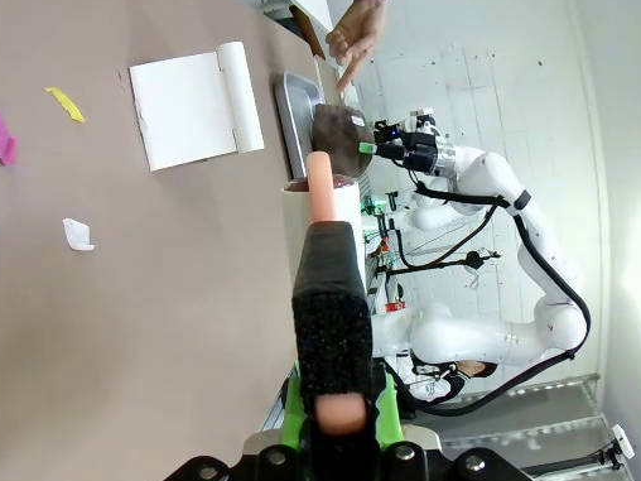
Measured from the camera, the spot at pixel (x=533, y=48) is 3.3 meters away.
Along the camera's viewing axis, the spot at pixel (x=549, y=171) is 3.5 meters out.
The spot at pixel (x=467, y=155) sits 1.0 meters from the camera.
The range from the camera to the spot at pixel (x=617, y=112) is 2.8 meters.
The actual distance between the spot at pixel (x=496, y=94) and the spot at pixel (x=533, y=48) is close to 0.5 meters.
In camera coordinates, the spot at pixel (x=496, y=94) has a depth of 3.5 meters.
